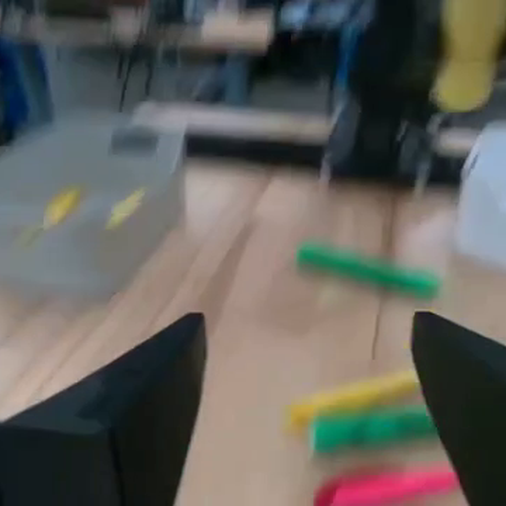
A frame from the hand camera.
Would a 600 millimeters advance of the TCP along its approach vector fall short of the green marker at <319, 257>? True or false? False
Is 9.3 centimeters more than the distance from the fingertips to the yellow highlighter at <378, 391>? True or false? False
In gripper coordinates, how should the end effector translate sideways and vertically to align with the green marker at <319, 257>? Right 2.9 centimeters; down 7.8 centimeters
